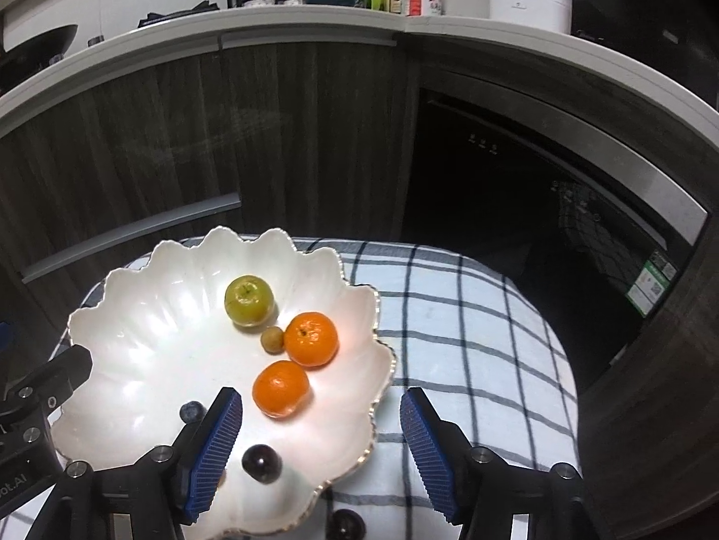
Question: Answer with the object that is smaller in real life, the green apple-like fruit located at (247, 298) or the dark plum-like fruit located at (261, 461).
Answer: The dark plum-like fruit

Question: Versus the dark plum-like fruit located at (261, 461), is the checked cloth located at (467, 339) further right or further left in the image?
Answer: Right

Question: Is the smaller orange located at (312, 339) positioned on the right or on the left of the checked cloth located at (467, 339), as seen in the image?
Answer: Left

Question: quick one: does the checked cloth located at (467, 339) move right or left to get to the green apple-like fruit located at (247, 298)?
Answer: Left

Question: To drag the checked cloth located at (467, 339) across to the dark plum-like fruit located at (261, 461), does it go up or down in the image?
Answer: Down

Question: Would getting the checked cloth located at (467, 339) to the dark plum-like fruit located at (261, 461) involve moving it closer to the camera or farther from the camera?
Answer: Closer

